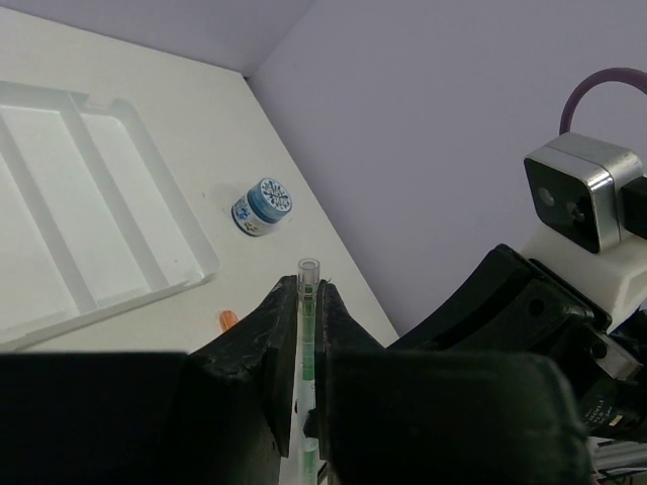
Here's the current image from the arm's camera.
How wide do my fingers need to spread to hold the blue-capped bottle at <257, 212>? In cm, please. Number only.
6.2

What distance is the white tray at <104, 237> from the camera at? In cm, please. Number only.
43.1

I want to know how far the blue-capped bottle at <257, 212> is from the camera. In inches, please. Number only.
22.9

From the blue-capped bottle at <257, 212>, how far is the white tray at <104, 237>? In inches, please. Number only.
8.3

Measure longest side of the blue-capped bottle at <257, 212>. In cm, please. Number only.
9.1

